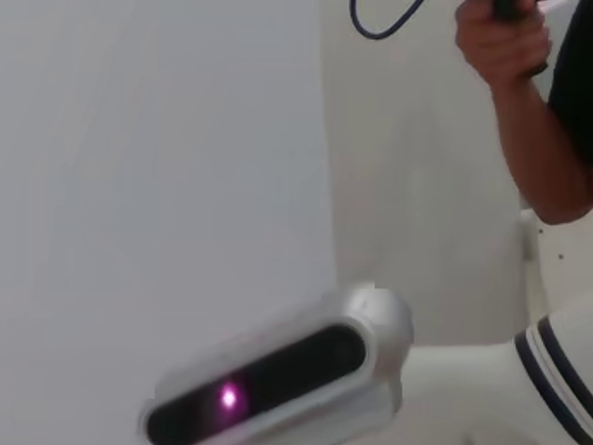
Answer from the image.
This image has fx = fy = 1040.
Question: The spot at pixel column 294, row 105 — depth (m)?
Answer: Around 0.786 meters.

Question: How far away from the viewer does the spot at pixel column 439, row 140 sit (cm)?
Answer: Close to 177.4 centimeters.

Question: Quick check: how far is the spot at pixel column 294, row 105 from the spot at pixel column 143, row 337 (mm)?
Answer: Just about 206 millimeters.

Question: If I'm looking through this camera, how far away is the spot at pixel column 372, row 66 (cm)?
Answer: 174.8 centimeters, roughly.

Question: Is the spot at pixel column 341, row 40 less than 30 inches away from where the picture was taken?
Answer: no

